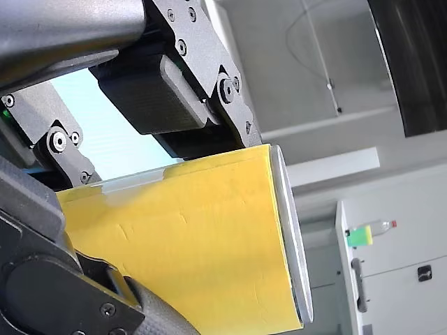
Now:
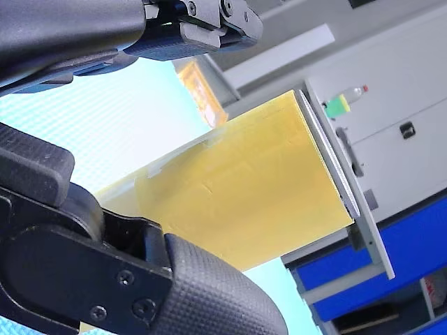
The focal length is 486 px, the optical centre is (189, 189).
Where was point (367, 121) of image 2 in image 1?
[387, 256]
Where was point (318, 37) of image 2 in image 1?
[364, 159]
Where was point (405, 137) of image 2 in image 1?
[420, 279]
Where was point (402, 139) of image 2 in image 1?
[417, 281]
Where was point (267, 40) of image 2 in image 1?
[314, 150]
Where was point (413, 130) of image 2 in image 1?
[429, 275]
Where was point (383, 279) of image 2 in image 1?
out of view
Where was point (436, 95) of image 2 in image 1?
out of view
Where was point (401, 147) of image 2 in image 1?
[413, 289]
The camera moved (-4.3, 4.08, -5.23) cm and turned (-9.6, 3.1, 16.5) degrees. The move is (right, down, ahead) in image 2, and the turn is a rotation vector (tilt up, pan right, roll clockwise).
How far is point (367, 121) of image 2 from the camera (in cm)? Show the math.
Same point in image 1: (387, 256)
Lens distortion: too large to triangulate
Depth by eye ≈ 233.7 cm
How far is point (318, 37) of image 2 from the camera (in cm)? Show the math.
Same point in image 1: (364, 159)
Lens distortion: too large to triangulate
Depth by eye ≈ 251.0 cm
